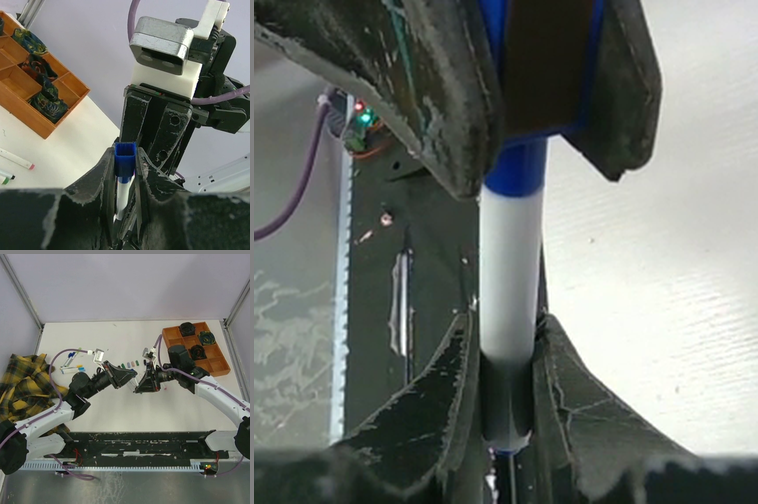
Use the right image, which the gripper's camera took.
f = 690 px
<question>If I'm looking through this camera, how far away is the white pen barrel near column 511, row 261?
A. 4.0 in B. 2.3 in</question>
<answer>A. 4.0 in</answer>
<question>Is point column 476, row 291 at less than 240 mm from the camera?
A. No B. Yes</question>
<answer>A. No</answer>
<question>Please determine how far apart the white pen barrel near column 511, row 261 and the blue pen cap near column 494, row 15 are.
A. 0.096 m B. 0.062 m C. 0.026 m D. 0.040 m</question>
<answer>D. 0.040 m</answer>
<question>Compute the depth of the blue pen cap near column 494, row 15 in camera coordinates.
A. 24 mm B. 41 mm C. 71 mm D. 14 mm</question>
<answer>C. 71 mm</answer>
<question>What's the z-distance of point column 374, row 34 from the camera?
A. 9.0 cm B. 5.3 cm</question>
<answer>A. 9.0 cm</answer>
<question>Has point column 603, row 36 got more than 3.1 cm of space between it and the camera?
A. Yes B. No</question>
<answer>A. Yes</answer>
